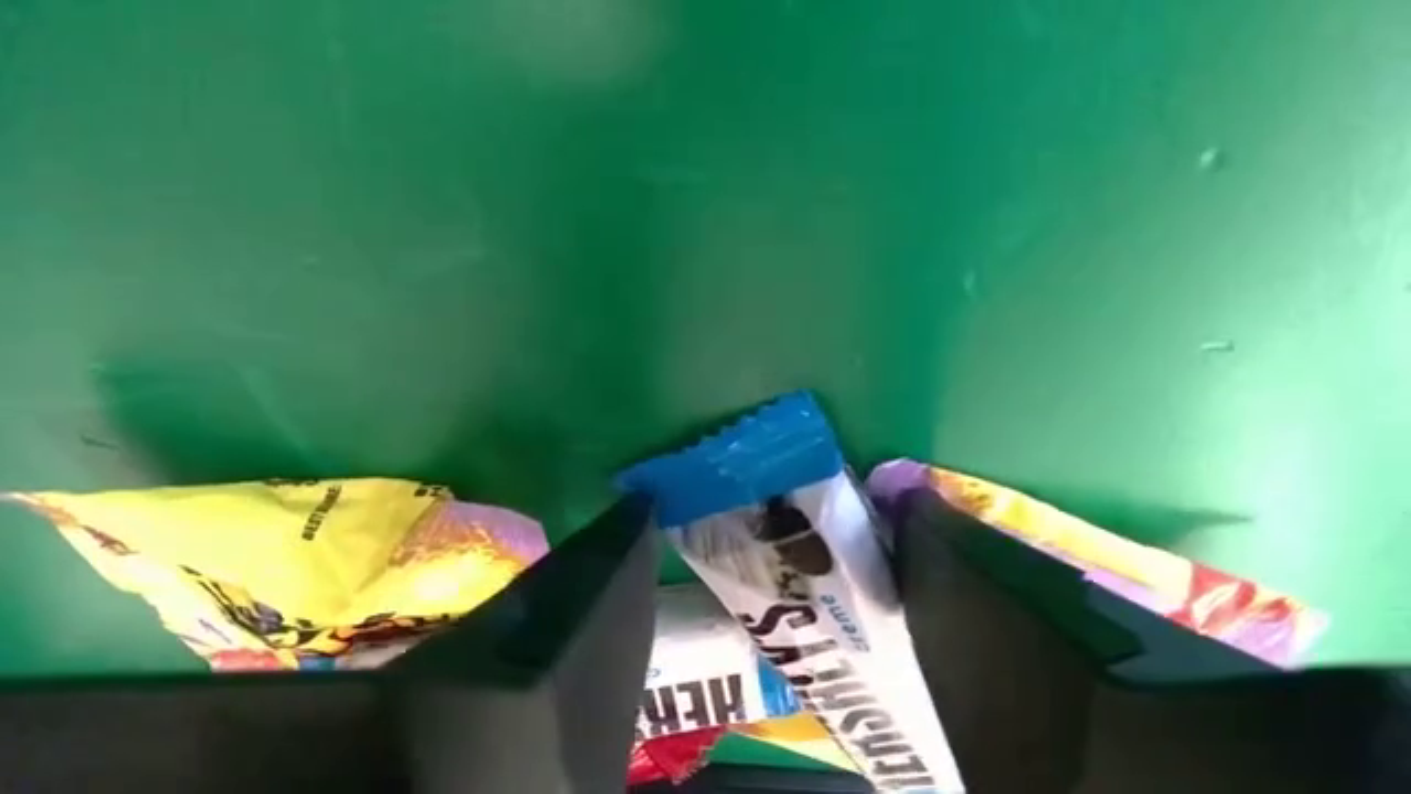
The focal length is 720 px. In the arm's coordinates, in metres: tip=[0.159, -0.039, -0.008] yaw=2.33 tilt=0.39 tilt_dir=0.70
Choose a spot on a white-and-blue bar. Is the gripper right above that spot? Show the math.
White-and-blue bar: pixel (785, 550)
Going straight down, the gripper lands at: (791, 522)
Offset right in the image ≈ -0.002 m
Offset up in the image ≈ 0.008 m (as if seen from straight overhead; perspective puts the point's pixel below the landing spot)
Image right, in the arm's axes = (cos(yaw), sin(yaw)) = (cos(2.33), sin(2.33)) = (-0.688, 0.725)
Image up, in the arm's axes = (-sin(yaw), cos(yaw)) = (-0.725, -0.688)
Move = offset right · image right + offset up · image up = -0.002 · (-0.688, 0.725) + 0.008 · (-0.725, -0.688) = (-0.004, -0.007) m
Goal = tip + move = (0.159, -0.039) + (-0.004, -0.007) = (0.155, -0.046) m
Distance to move = √((-0.004)² + (-0.007)²) = 0.008 m
Lined up (within 0.02 m)? 0.008 < 0.02, so yes
